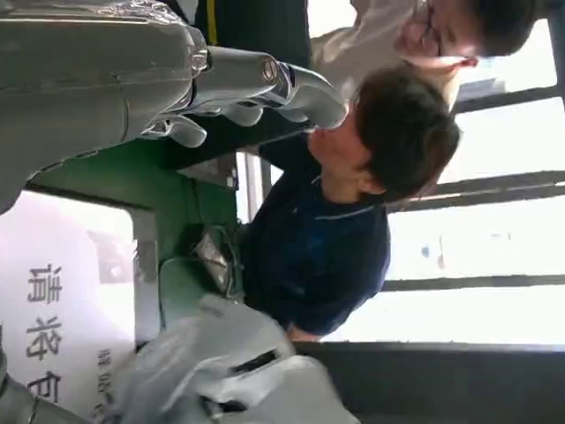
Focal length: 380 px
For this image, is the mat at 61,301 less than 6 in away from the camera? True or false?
False
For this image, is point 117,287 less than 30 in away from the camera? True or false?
True
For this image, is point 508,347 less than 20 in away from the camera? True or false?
True
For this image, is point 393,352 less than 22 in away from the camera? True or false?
True
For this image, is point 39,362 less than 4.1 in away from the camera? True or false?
False
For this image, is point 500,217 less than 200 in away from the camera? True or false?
True
